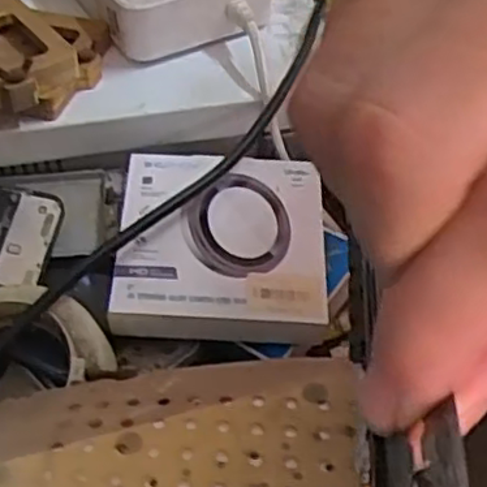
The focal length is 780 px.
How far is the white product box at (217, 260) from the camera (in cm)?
40.7
